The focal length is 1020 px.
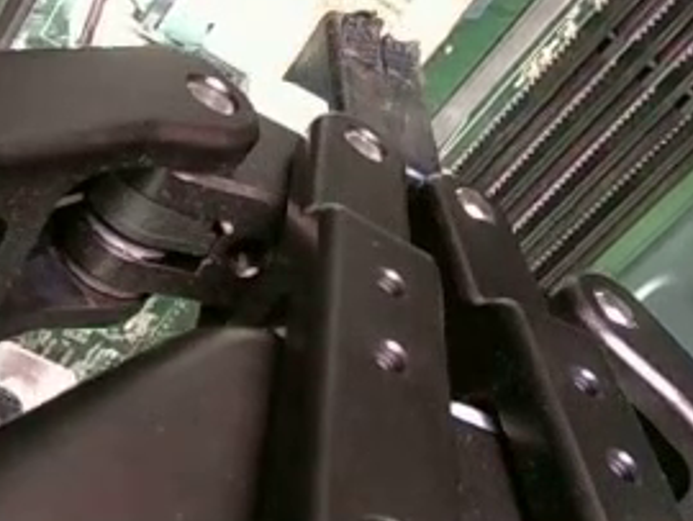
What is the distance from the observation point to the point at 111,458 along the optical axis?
0.233 ft

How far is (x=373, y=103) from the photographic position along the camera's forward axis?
152 millimetres

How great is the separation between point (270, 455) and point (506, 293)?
48mm

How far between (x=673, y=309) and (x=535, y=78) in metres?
0.06

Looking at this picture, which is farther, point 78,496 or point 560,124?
point 560,124

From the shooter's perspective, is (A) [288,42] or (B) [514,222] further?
(B) [514,222]

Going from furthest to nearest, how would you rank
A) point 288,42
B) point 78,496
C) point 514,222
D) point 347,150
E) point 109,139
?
point 514,222, point 288,42, point 347,150, point 109,139, point 78,496

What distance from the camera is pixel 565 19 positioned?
0.19 m

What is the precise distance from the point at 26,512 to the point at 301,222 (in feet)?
0.17

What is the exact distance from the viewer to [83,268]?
11.2 centimetres

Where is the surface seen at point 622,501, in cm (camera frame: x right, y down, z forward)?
(2.3, 2.0, 8.9)

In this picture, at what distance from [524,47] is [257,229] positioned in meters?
0.09

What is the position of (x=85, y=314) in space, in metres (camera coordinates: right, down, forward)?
(-0.028, 0.006, 0.110)

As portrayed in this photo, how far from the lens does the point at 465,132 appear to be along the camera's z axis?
8.02 inches

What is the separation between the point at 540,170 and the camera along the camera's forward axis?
20.8 centimetres

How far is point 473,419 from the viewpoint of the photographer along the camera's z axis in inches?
4.04

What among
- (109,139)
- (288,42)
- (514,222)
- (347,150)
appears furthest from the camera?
(514,222)

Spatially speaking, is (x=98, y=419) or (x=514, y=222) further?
(x=514, y=222)

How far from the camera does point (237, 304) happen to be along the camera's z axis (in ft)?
0.39

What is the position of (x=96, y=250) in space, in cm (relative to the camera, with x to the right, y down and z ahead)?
(-2.8, -0.1, 11.1)

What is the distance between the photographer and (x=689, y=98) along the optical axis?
0.20 m
